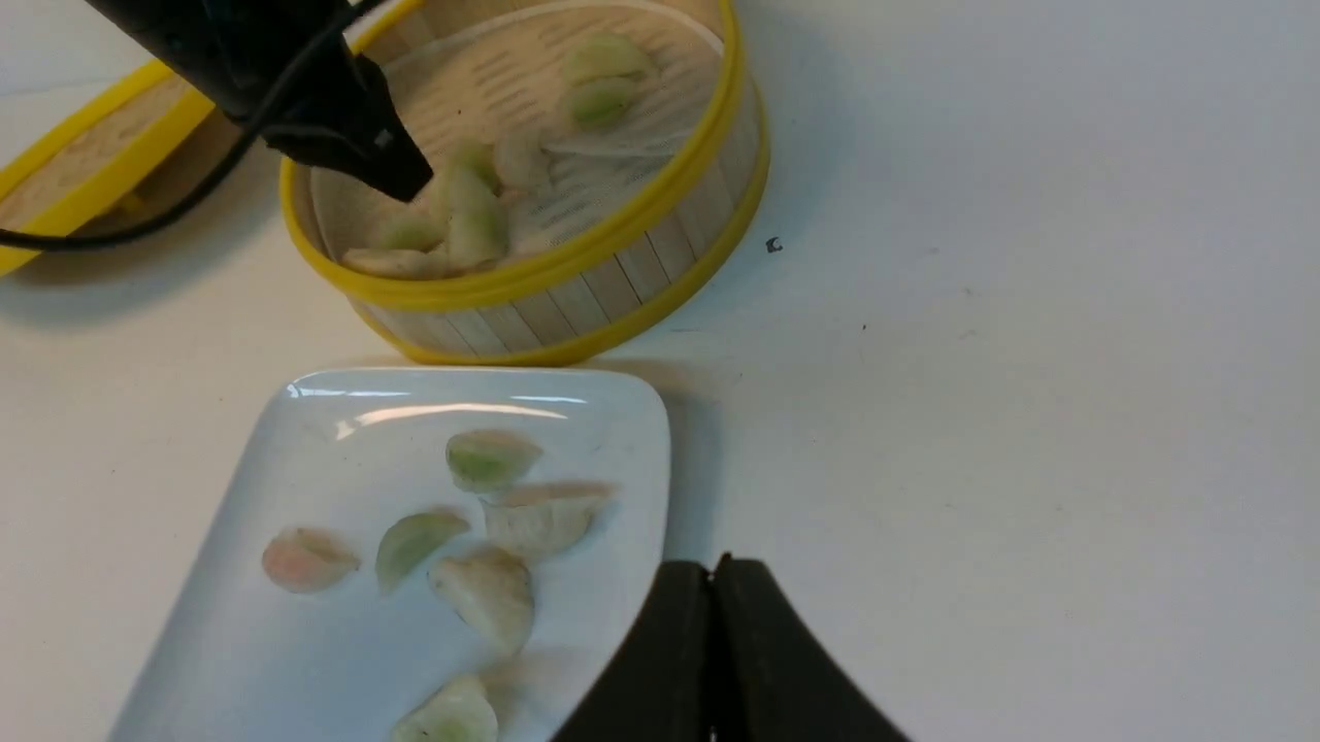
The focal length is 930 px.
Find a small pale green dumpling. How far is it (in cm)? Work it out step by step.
Pixel: (606, 55)
Endpoints: (563, 62), (643, 51)
Apparent size = √((643 − 563)² + (62 − 51)²) = 81 px
True size ≈ 4.6 cm
Depth = focal length × true size ÷ apparent size = 930 × 4.6 ÷ 81 = 52.8 cm
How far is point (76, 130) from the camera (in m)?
0.676
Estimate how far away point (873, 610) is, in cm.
36.3
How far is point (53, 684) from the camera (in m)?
0.463
